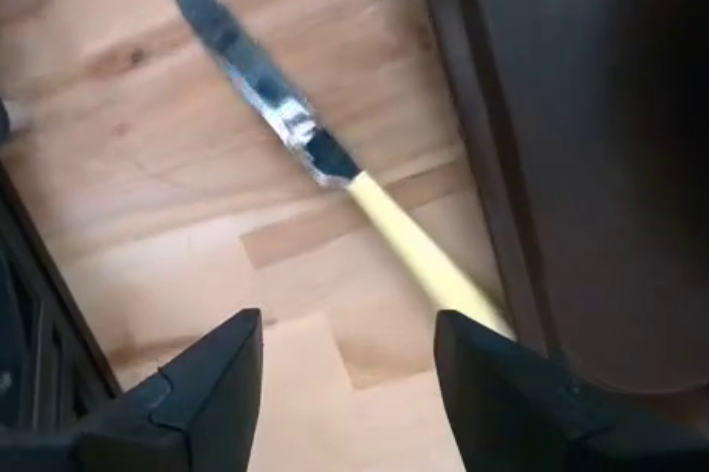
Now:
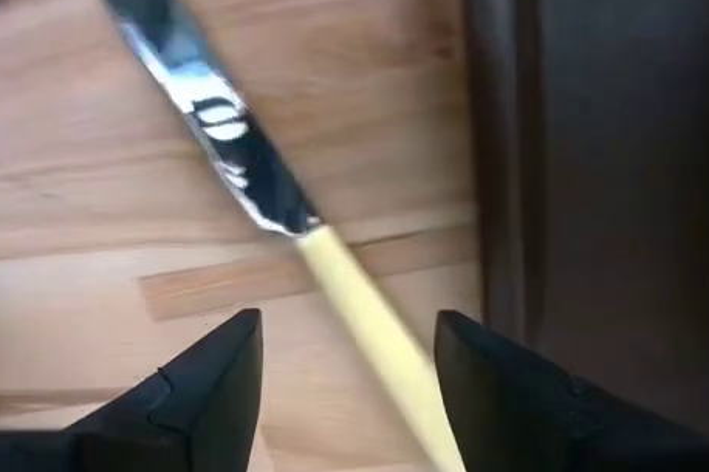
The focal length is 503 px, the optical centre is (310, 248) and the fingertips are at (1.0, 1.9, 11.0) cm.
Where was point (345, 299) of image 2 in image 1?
[390, 230]
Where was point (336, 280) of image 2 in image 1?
[381, 217]
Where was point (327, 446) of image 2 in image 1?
[392, 355]
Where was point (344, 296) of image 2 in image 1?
[388, 228]
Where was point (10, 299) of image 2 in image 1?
[152, 267]
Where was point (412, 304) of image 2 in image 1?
[438, 227]
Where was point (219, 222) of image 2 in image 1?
[292, 184]
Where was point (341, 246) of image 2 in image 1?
[380, 190]
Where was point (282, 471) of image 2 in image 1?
[359, 382]
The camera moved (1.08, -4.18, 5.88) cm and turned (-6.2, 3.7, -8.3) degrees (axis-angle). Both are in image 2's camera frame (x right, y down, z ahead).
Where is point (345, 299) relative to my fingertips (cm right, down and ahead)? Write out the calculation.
In image 1: (390, 230)
Lens distortion: small
Corrected for the turn = (390, 230) rotated by (6.2, -3.7, 8.3) degrees = (363, 185)
Parallax in y = 185 - 299 = -114 px
Pixels from centre = 185 - 248 = -63 px
Depth = (focal length · move down - pixels from centre · move ahead) / parallax = (503 · (-4.18) - (-63) · 5.88) / (-114) = (-2102.54 - (-370.44)) / (-114) = -1732.1 / (-114) = 15.2 cm
Right of the camera = (x - centre x) · depth / focal length = (345 - 310) · 15.2 / 503 = 1.1 cm
Down from the camera = (y - centre y) · depth / focal length = (299 - 248) · 15.2 / 503 = 1.5 cm
From the fingertips = (right, down, depth) - fingertips = (1.1, 1.5, 15.2) - (1.0, 1.9, 11.0) = (0.1, -0.4, 4.2) cm
Is that point where the fingertips would close? no
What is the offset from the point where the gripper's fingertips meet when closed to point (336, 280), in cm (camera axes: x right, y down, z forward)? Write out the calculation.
In image 1: (381, 217)
Lens distortion: small
Corrected for the turn = (381, 217) rotated by (6.2, -3.7, 8.3) degrees = (357, 171)
Parallax in y = 171 - 280 = -109 px
Pixels from centre = 171 - 248 = -77 px
Depth = (focal length · move down - pixels from centre · move ahead) / parallax = (503 · (-4.18) - (-77) · 5.88) / (-109) = (-2102.54 - (-452.76)) / (-109) = -1649.78 / (-109) = 15.1 cm
Right of the camera = (x - centre x) · depth / focal length = (336 - 310) · 15.1 / 503 = 0.8 cm
Down from the camera = (y - centre y) · depth / focal length = (280 - 248) · 15.1 / 503 = 1.0 cm
From the fingertips = (right, down, depth) - fingertips = (0.8, 1.0, 15.1) - (1.0, 1.9, 11.0) = (-0.2, -0.9, 4.1) cm
Is that point where the fingertips would close? no
